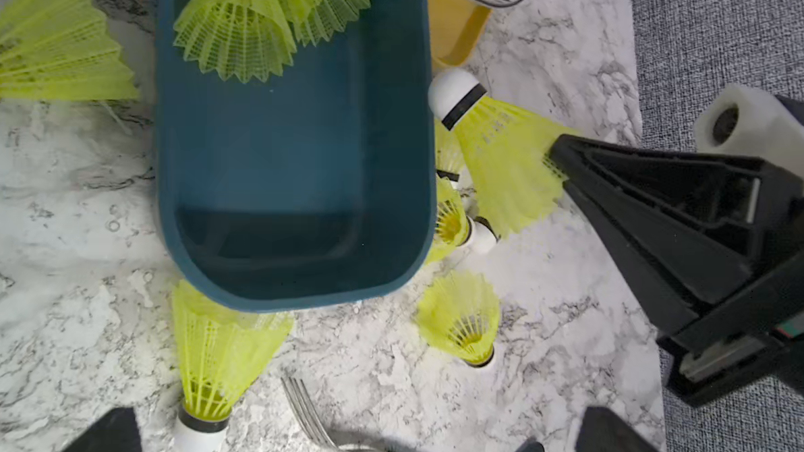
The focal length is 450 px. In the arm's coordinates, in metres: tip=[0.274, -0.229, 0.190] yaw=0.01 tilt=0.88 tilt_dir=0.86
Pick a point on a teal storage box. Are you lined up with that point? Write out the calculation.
Teal storage box: pixel (292, 151)
Going straight down, the gripper lands at: (136, 320)
Offset right in the image ~ 0.087 m
Offset up in the image ~ 0.092 m
Image right, in the arm's axes = (cos(yaw), sin(yaw)) = (cos(0.01), sin(0.01)) = (1.000, 0.010)
Image up, in the arm's axes = (-sin(yaw), cos(yaw)) = (-0.010, 1.000)
Move = offset right * image right + offset up * image up = 0.087 * (1.000, 0.010) + 0.092 * (-0.010, 1.000) = (0.086, 0.093) m
New position = tip + move = (0.274, -0.229) + (0.086, 0.093) = (0.360, -0.136) m
Distance to move = sqrt(0.086**2 + 0.093**2) = 0.127 m
Lined up (within 0.02 m)? 0.127 >= 0.02, so no
